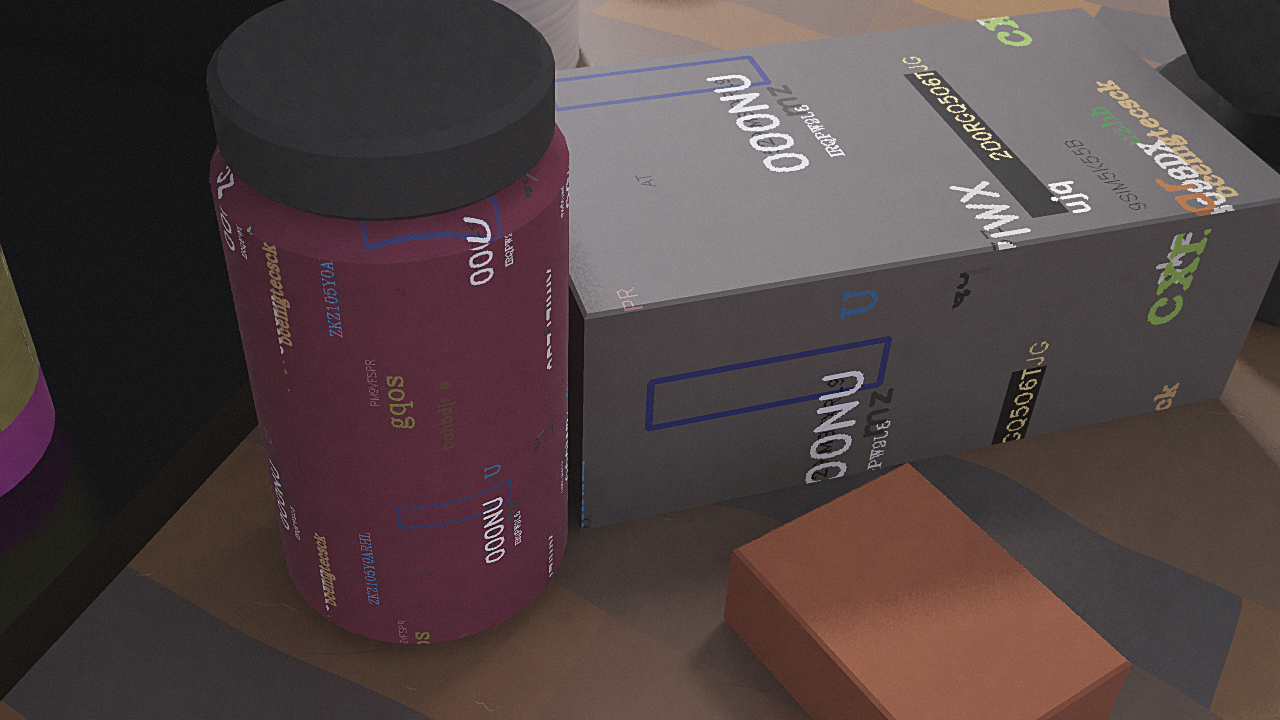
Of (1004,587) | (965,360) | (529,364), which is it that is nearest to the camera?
(529,364)

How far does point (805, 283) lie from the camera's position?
0.918 feet

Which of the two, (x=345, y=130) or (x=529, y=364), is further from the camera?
(x=529, y=364)

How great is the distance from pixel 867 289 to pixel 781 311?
0.019m

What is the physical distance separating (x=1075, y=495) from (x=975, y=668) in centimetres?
8.3

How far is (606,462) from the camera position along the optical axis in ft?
0.972

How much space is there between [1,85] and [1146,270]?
13.25 inches

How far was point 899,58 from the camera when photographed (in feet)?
1.155

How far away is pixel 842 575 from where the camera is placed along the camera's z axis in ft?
0.892

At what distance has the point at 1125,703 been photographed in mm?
280

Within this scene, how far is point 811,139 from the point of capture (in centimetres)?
32.0

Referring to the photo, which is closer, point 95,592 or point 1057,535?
point 95,592

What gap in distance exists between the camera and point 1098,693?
258 mm

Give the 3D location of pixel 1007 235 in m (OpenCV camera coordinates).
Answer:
(0.079, -0.027, 0.294)

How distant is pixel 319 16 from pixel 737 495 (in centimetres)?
14.6

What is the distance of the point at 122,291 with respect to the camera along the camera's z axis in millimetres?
345

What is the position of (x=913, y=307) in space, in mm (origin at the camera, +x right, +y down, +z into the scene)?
(59, -11, 294)
